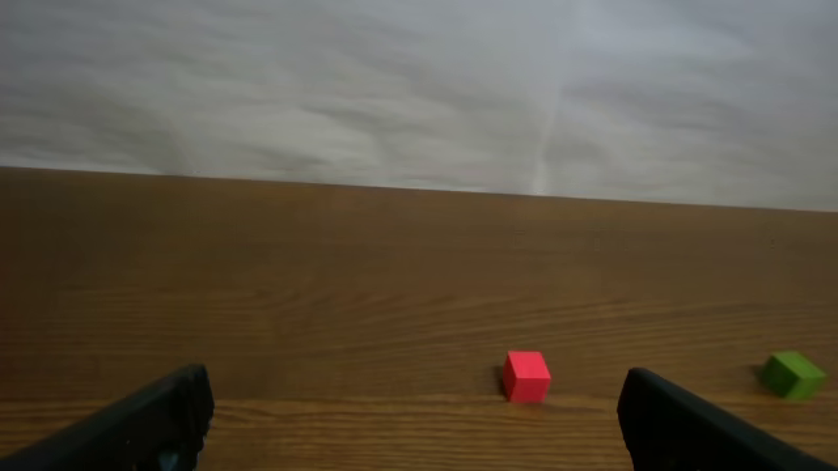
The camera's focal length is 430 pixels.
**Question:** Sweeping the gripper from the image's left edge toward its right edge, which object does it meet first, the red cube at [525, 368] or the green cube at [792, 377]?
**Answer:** the red cube

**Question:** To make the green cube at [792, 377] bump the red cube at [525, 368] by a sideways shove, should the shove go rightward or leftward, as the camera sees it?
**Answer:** leftward

